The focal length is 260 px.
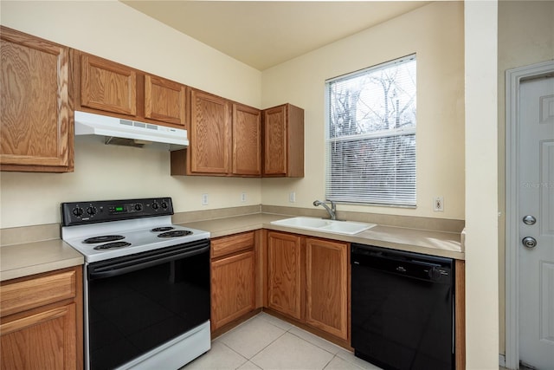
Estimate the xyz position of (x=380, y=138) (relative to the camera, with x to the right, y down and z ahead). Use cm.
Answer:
(97, -44, 239)

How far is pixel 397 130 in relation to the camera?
227cm

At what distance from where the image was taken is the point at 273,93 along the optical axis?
3.23 metres

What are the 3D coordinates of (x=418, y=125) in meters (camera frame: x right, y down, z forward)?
(1.19, -0.50, 2.15)

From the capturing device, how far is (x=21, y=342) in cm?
120

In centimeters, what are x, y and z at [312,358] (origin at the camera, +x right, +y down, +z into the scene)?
(27, 131, 192)

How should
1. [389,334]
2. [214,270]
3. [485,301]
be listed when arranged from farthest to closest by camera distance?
[214,270]
[389,334]
[485,301]

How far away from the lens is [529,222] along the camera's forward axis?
1.77m

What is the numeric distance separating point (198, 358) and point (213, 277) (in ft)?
1.88

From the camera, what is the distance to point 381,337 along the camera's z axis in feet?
5.82

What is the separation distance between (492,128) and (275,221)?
1799mm

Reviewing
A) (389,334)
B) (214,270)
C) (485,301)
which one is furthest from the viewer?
(214,270)

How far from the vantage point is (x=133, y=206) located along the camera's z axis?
2074mm

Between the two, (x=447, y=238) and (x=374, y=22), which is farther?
(x=374, y=22)

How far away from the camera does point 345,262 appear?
1944 millimetres

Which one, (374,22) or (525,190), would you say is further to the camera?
(374,22)

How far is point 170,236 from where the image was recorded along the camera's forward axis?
1.83 metres

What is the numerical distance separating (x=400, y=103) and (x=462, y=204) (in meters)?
0.99

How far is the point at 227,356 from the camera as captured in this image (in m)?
1.94

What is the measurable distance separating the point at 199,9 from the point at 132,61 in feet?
2.35

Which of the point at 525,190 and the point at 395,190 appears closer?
the point at 525,190

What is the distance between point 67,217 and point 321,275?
1898 mm

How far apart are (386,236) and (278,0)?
2.02 metres
